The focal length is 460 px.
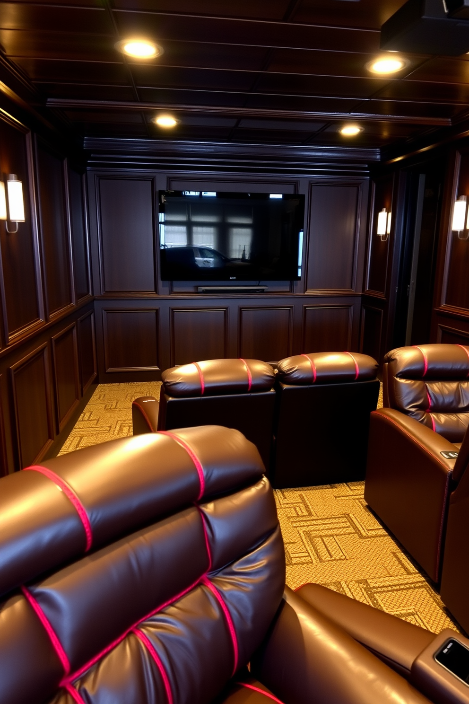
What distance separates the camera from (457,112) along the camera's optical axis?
10.5 feet

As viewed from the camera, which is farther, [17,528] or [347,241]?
[347,241]

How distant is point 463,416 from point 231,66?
84.1 inches

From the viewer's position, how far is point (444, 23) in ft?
5.61

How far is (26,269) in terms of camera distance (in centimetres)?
258

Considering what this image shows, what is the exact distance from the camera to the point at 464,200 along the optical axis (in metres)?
3.24

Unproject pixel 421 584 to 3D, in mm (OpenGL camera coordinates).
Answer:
(756, -935, -1853)

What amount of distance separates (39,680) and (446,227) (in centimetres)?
374

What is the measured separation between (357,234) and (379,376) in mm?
1488

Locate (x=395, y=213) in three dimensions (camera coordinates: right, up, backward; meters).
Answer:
(1.47, 1.27, -4.20)

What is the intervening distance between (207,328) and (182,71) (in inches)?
99.0

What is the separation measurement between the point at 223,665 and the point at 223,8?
2.20m

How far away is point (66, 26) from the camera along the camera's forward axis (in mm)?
1987

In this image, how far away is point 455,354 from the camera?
2.24 metres

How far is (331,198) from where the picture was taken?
4.69 m

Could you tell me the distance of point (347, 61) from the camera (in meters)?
2.35

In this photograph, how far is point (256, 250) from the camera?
463 cm

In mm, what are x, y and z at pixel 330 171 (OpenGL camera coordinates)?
(951, 1791, -4562)

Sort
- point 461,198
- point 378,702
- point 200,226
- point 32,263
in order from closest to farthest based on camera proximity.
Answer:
point 378,702 → point 32,263 → point 461,198 → point 200,226

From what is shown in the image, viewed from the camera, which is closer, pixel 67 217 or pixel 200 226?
pixel 67 217

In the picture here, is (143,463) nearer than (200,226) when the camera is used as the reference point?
Yes

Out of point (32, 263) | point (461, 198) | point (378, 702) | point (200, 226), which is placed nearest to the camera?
point (378, 702)

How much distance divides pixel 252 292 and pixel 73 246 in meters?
1.81
